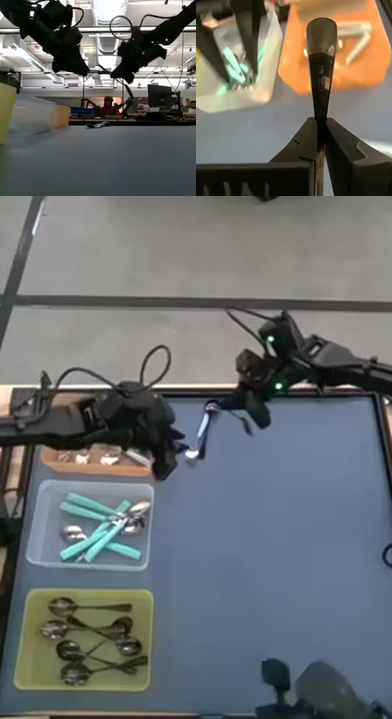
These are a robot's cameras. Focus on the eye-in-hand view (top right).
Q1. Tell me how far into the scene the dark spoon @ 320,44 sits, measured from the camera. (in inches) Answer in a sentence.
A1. I'd estimate 3.5 inches.

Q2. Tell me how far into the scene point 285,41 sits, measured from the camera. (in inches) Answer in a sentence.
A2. I'd estimate 15.0 inches.

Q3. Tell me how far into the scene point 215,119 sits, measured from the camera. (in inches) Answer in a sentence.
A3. I'd estimate 16.2 inches.

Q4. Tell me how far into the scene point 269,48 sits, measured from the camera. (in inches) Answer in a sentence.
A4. I'd estimate 16.8 inches.

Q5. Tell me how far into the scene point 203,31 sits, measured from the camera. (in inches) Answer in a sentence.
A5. I'd estimate 6.8 inches.

